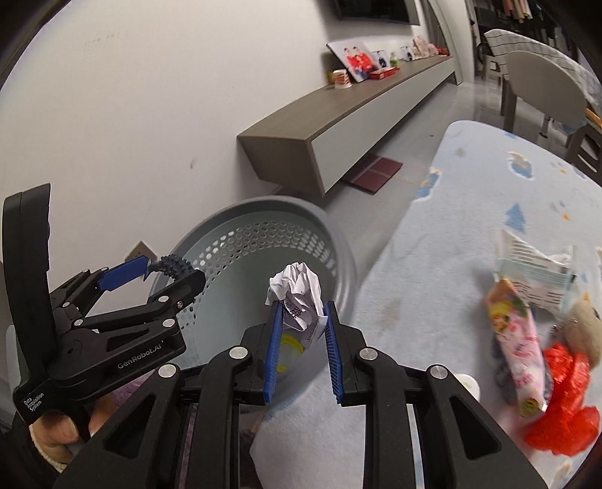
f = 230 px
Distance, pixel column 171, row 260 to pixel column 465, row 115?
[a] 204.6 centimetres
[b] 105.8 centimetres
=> [a] 204.6 centimetres
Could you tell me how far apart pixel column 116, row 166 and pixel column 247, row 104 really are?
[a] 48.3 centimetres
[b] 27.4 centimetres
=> [a] 48.3 centimetres
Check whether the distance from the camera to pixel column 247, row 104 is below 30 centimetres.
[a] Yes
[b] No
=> [b] No
